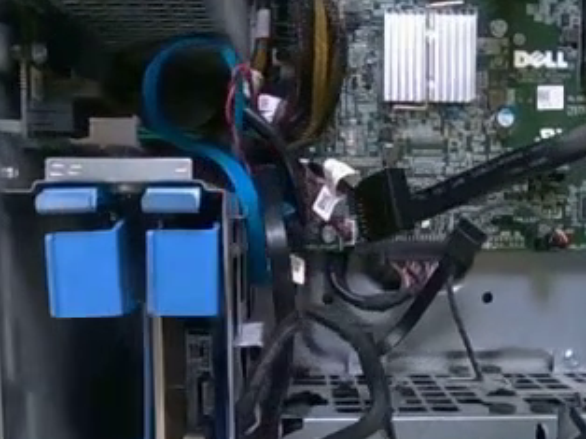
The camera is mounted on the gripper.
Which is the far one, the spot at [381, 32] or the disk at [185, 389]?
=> spot at [381, 32]
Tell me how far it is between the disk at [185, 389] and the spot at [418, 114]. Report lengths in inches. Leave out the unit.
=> 7.5
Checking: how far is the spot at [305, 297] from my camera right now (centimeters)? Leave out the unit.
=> 36.8
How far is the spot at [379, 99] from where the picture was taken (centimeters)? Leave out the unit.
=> 35.8
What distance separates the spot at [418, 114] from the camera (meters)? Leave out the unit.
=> 0.358
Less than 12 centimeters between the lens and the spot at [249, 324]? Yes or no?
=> no
